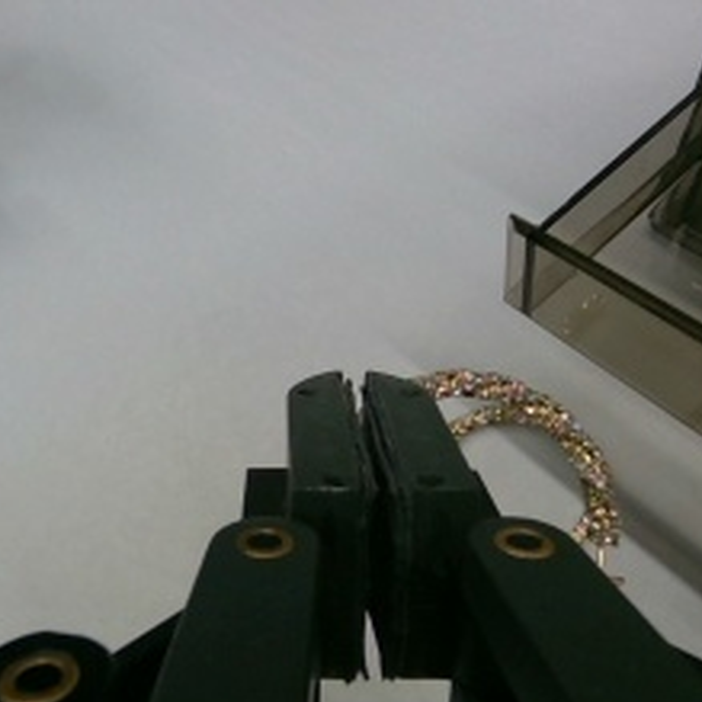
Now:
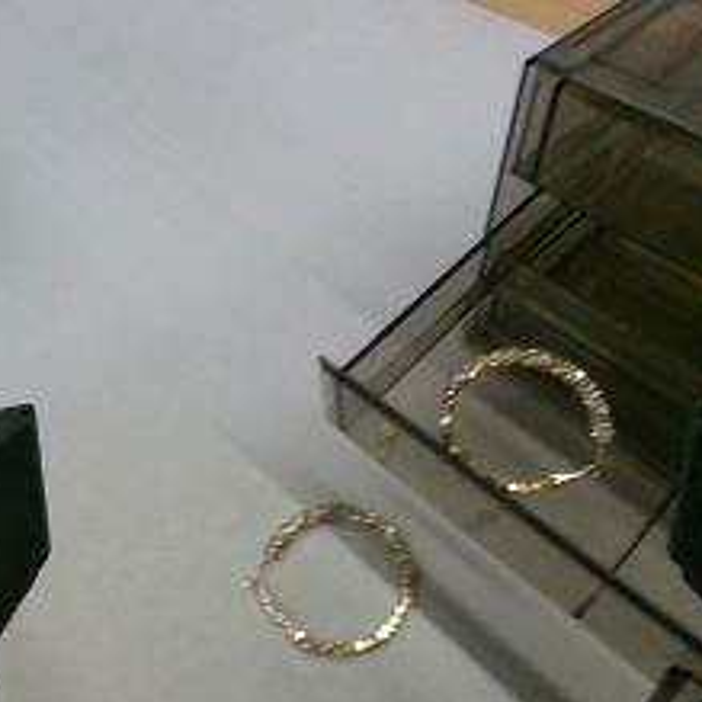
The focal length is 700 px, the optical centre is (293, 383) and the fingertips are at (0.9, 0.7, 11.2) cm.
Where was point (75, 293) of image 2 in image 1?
[214, 196]
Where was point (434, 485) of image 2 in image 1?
[653, 361]
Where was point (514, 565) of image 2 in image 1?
out of view
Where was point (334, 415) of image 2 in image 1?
[519, 293]
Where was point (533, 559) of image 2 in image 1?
out of view
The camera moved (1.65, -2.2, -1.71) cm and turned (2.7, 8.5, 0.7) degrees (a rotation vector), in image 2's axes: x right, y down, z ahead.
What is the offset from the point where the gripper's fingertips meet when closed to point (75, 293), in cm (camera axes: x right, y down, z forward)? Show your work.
In image 1: (214, 196)
Lens distortion: small
Corrected for the turn = (214, 196) rotated by (-2.7, -8.5, -0.7) degrees = (106, 228)
Disparity in y = 228 - 293 = -65 px
Pixels from centre = 228 - 383 = -155 px
Depth = (focal length * move down - pixels from centre * move ahead) / disparity = (700 * (-2.2) - (-155) * (-1.71)) / (-65) = (-1540 - 265.05) / (-65) = -1805.05 / (-65) = 27.8 cm
Right of the camera = (x - centre x) * depth / focal length = (75 - 293) * 27.8 / 700 = -8.7 cm
Down from the camera = (y - centre y) * depth / focal length = (293 - 383) * 27.8 / 700 = -3.6 cm
Offset = (right, down, depth) - fingertips = (-8.7, -3.6, 27.8) - (0.9, 0.7, 11.2) = (-9.6, -4.3, 16.6) cm
Between the fingers? no
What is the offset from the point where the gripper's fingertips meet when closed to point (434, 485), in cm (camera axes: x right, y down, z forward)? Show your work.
In image 1: (653, 361)
Lens distortion: small
Corrected for the turn = (653, 361) rotated by (-2.7, -8.5, -0.7) degrees = (530, 391)
Disparity in x = 530 - 434 = 96 px
Pixels from centre = 530 - 293 = 237 px
Depth = (focal length * move right - pixels from centre * move ahead) / disparity = (700 * 1.65 - 237 * (-1.71)) / 96 = (1155 - (-405.27)) / 96 = 1560.27 / 96 = 16.3 cm
Right of the camera = (x - centre x) * depth / focal length = (434 - 293) * 16.3 / 700 = 3.3 cm
Down from the camera = (y - centre y) * depth / focal length = (485 - 383) * 16.3 / 700 = 2.4 cm
Offset = (right, down, depth) - fingertips = (3.3, 2.4, 16.3) - (0.9, 0.7, 11.2) = (2.4, 1.7, 5.1) cm
Between the fingers? no
